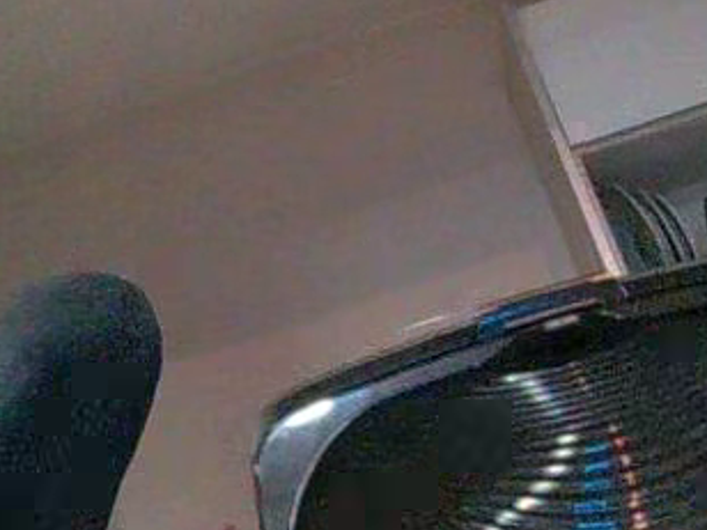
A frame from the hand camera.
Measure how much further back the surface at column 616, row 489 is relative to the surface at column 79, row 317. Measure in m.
0.507 m

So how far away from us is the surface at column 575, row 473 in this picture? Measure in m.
0.604 m

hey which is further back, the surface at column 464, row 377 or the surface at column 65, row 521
The surface at column 464, row 377

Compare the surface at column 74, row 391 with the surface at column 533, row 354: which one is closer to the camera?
The surface at column 74, row 391

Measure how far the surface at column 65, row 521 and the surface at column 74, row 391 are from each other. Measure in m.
0.011 m

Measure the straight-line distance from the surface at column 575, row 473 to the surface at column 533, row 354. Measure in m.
0.095 m

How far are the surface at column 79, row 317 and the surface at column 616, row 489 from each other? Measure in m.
0.559 m

